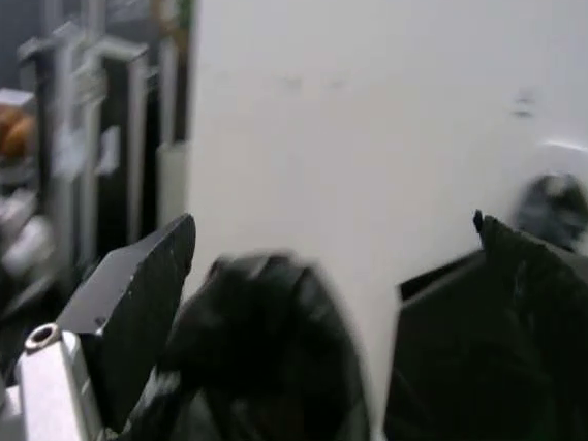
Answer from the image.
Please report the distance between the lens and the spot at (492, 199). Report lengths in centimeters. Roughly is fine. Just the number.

43

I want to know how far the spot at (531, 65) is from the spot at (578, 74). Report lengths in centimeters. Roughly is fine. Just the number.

5

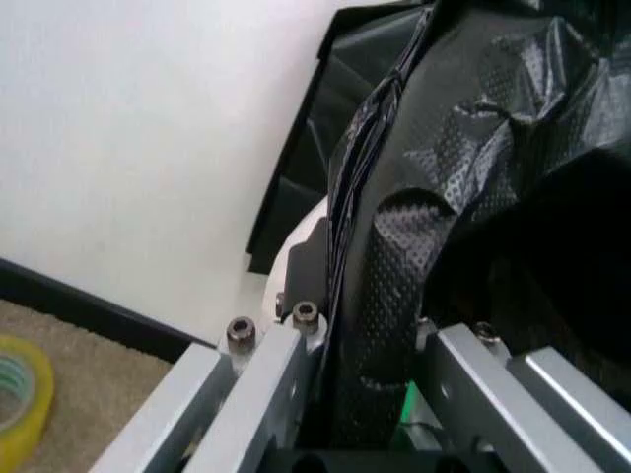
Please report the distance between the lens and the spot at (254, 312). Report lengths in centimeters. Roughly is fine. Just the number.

51

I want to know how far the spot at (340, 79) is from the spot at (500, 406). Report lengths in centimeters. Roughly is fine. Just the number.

34

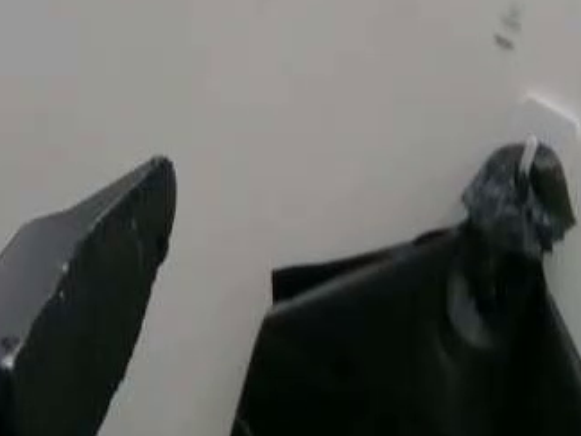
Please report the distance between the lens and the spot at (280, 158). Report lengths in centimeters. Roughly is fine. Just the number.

53

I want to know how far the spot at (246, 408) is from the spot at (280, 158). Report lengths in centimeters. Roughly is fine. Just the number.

16

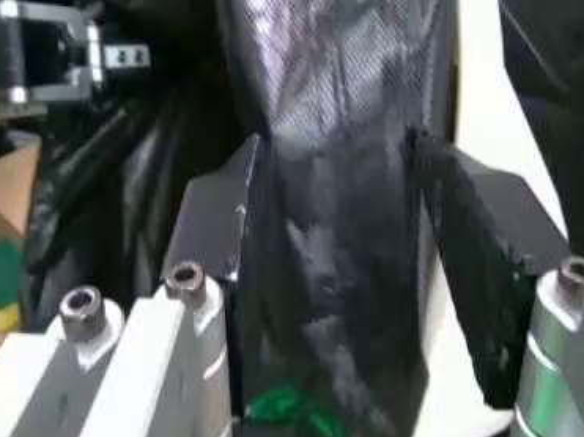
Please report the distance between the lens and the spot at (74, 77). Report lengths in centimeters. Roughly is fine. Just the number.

26

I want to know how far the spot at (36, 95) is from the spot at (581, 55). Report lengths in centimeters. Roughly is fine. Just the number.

40

